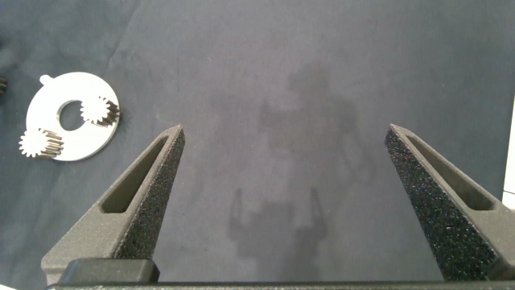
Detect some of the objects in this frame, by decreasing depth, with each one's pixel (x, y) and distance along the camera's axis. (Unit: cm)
1. white ring plate: [44, 110], 39.6 cm
2. small white gear: [100, 111], 36.6 cm
3. small white gear: [42, 142], 34.8 cm

